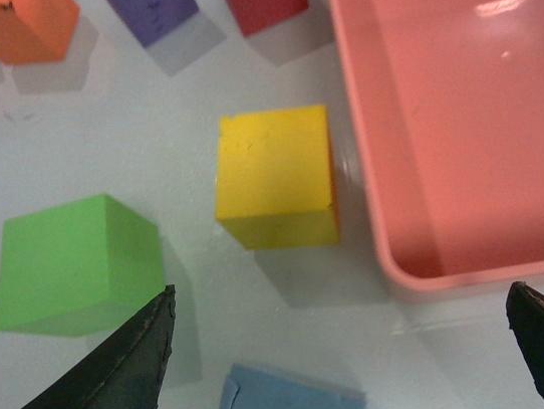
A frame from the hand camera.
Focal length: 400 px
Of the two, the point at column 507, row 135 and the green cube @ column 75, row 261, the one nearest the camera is the green cube @ column 75, row 261.
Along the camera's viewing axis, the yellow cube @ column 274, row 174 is 207 millimetres out.
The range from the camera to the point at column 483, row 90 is 269 millimetres.
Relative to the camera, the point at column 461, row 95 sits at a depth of 271 millimetres.
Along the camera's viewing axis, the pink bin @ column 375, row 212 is 144 millimetres out.
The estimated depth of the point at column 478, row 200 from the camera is 241 millimetres.
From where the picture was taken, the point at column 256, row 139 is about 217 millimetres away.
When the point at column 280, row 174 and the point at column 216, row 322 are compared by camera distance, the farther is the point at column 216, row 322.
